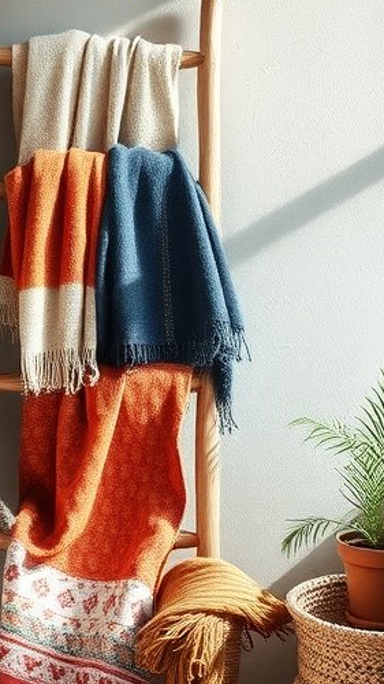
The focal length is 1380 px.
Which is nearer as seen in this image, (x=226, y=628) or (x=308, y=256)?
(x=226, y=628)

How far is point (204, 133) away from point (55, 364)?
1.85 ft

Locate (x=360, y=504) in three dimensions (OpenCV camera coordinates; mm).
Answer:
(366, 353, 3037)

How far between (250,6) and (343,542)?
44.6 inches

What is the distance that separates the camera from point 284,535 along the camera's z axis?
3042mm

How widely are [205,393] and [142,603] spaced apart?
1.49 ft

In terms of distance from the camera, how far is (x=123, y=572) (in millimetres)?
2708

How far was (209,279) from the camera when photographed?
268cm

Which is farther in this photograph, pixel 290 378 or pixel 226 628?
pixel 290 378

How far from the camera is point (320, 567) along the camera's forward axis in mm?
3058

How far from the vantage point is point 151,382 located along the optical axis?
276 centimetres

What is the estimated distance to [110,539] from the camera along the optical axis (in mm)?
2756

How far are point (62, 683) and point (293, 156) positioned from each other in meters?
1.19

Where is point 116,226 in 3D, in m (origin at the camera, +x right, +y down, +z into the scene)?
(-0.15, -0.22, 2.68)

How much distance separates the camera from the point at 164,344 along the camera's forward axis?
2.72 m

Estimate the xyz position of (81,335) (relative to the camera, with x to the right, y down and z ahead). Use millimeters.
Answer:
(-216, -12, 2693)

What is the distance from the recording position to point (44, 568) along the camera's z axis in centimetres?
269

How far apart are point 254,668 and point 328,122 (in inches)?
47.2

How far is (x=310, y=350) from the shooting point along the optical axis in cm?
301

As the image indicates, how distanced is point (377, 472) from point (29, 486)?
28.0 inches
